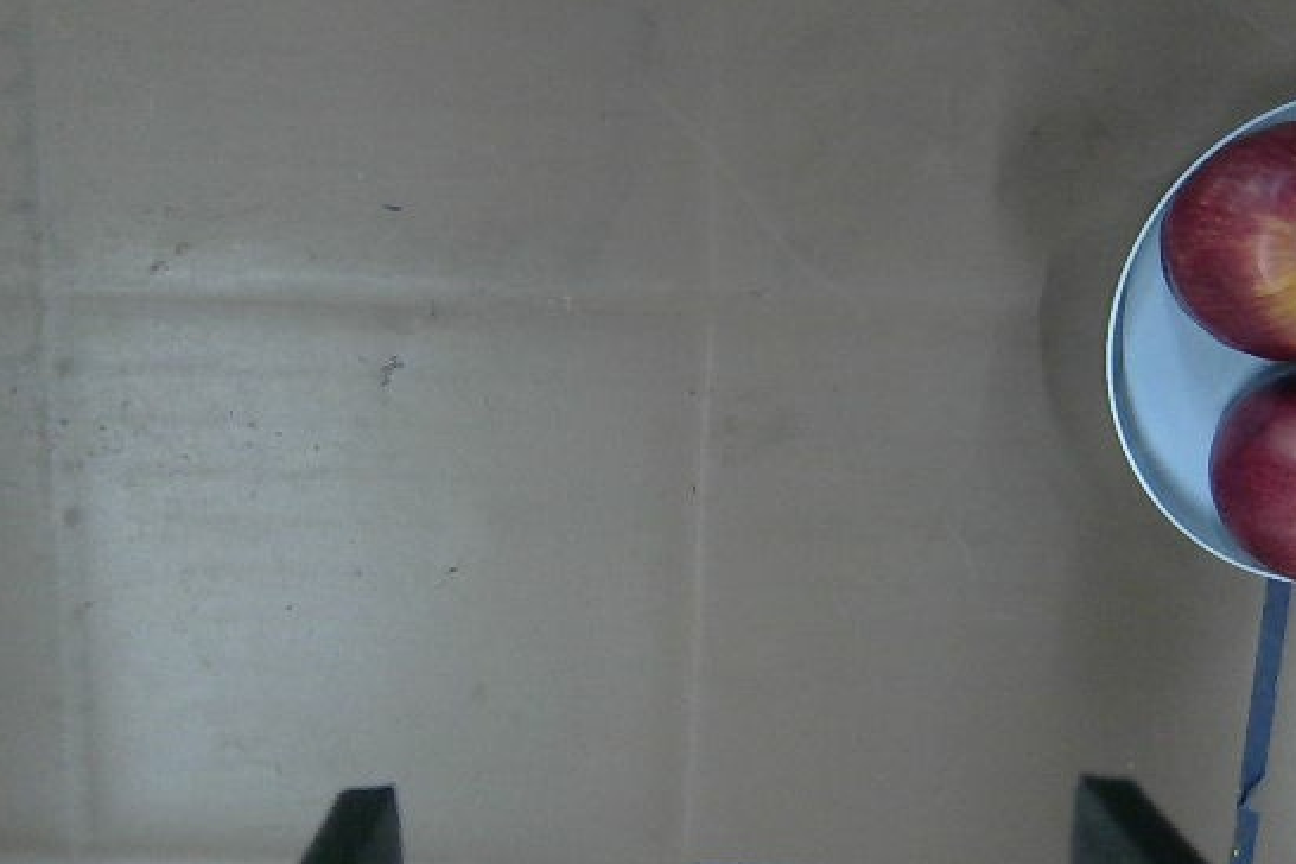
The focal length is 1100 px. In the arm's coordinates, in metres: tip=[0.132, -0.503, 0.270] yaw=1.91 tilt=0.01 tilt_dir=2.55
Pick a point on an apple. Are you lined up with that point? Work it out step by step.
Apple: at (1285, 231)
Where the gripper would land: (677, 497)
Gap right in the image ~ 0.189 m
Gap up in the image ~ 0.093 m
Image right, in the arm's axes = (cos(yaw), sin(yaw)) = (cos(1.91), sin(1.91)) = (-0.333, 0.943)
Image up, in the arm's axes = (-sin(yaw), cos(yaw)) = (-0.943, -0.333)
Move = gap right * image right + gap up * image up = 0.189 * (-0.333, 0.943) + 0.093 * (-0.943, -0.333) = (-0.151, 0.147) m
New position = tip + move = (0.132, -0.503) + (-0.151, 0.147) = (-0.019, -0.356) m
Length of the move = sqrt((-0.151)**2 + 0.147**2) = 0.211 m
Lined up (within 0.02 m)? 0.211 >= 0.02, so no
